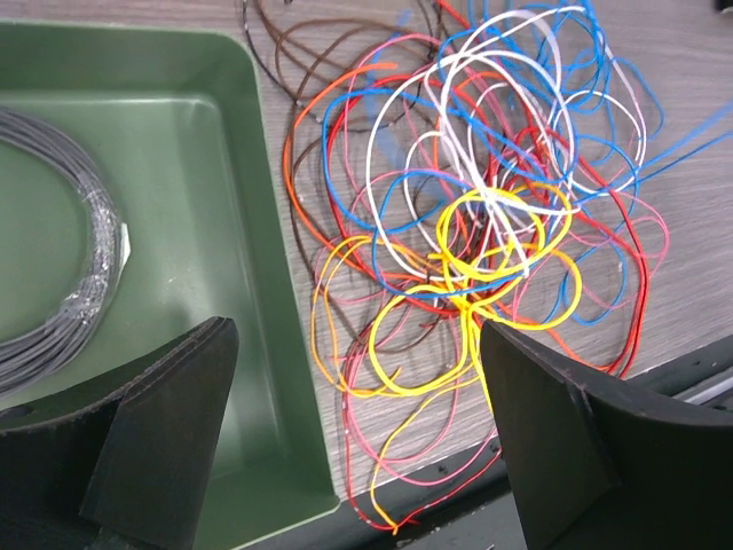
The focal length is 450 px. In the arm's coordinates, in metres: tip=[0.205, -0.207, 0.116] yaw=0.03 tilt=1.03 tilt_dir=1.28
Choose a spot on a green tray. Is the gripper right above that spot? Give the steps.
Green tray: at (162, 103)
Spot straight below the gripper: (303, 327)
Error right in the image: about -0.057 m
Error up in the image: about 0.107 m
Image right, in the arm's axes = (cos(yaw), sin(yaw)) = (cos(0.03), sin(0.03)) = (1.000, 0.030)
Image up, in the arm's axes = (-sin(yaw), cos(yaw)) = (-0.030, 1.000)
Move = error right * image right + error up * image up = -0.057 * (1.000, 0.030) + 0.107 * (-0.030, 1.000) = (-0.060, 0.105) m
New position = tip + move = (0.205, -0.207) + (-0.060, 0.105) = (0.145, -0.102) m
Length of the move = sqrt((-0.060)^2 + 0.105^2) = 0.121 m
Lined up (within 0.02 m)? 0.121 >= 0.02, so no
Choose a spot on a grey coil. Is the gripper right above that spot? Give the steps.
Grey coil: at (37, 354)
Spot straight below the gripper: (303, 327)
Error right in the image: about -0.100 m
Error up in the image: about -0.011 m
Image right, in the arm's axes = (cos(yaw), sin(yaw)) = (cos(0.03), sin(0.03)) = (1.000, 0.030)
Image up, in the arm's axes = (-sin(yaw), cos(yaw)) = (-0.030, 1.000)
Move = error right * image right + error up * image up = -0.100 * (1.000, 0.030) + (-0.011) * (-0.030, 1.000) = (-0.100, -0.014) m
New position = tip + move = (0.205, -0.207) + (-0.100, -0.014) = (0.105, -0.221) m
Length of the move = sqrt((-0.100)^2 + (-0.014)^2) = 0.101 m
Lined up (within 0.02 m)? 0.101 >= 0.02, so no
